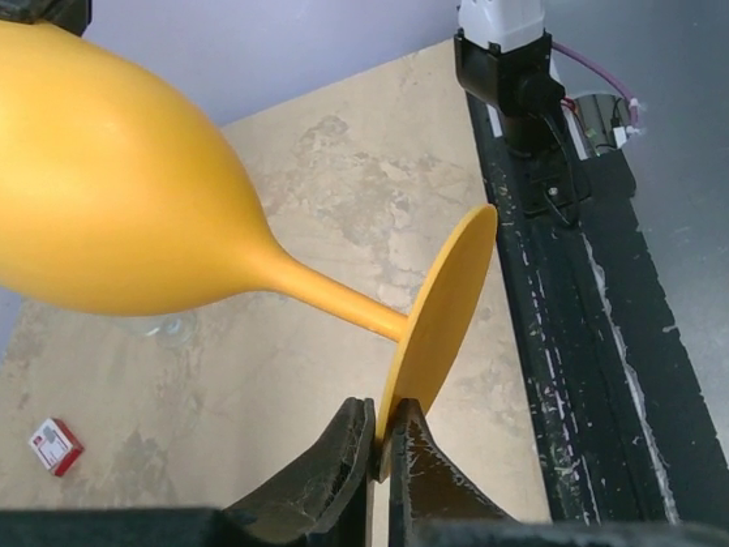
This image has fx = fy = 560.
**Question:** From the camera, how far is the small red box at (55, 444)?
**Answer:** About 0.64 m.

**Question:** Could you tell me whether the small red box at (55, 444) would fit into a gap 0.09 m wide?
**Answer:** Yes

